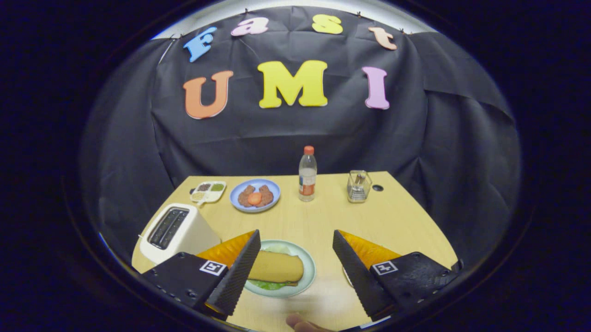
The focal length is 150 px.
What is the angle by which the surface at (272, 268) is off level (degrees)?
4°.
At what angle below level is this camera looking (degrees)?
26°.
